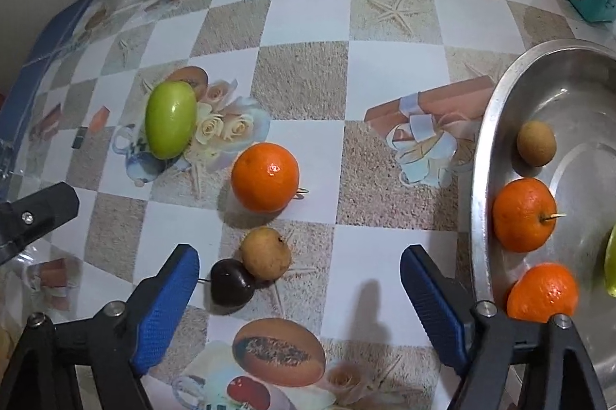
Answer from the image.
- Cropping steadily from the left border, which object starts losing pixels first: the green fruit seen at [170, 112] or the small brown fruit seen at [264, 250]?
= the green fruit
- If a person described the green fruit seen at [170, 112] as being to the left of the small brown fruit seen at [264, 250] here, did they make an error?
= no
